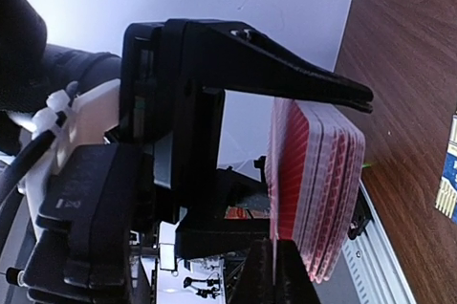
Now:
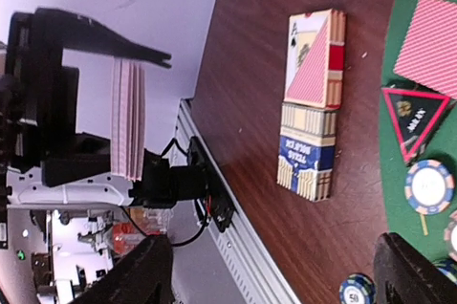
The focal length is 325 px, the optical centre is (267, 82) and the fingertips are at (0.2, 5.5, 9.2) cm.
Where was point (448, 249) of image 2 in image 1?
out of view
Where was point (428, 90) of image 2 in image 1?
out of view
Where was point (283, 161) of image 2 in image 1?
[447, 184]
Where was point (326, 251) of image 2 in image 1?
out of view
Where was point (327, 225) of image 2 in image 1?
out of view
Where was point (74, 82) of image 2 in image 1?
[218, 111]
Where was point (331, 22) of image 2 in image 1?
out of view
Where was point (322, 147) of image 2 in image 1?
out of view
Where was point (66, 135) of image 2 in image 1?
[206, 178]
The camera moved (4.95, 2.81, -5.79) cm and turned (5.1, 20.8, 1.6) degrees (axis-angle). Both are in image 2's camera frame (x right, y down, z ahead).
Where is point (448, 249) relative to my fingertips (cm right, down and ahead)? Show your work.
Match in image 1: out of view, so can't triangulate
Depth: about 18.4 cm
Right of the camera: about 12.8 cm
Down from the camera: about 11.8 cm
From the fingertips = (right, down, depth) - fingertips = (12.8, 11.8, 18.4) - (0.2, 5.5, 9.2) = (12.6, 6.3, 9.2) cm
Between the fingers? no
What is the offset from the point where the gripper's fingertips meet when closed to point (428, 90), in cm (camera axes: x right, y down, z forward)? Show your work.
Match in image 1: out of view, so can't triangulate
Depth: about 21.1 cm
Right of the camera: about 11.4 cm
Down from the camera: about 0.6 cm
From the fingertips = (right, down, depth) - fingertips = (11.4, 0.6, 21.1) - (0.2, 5.5, 9.2) = (11.2, -4.9, 11.9) cm
Between the fingers? no
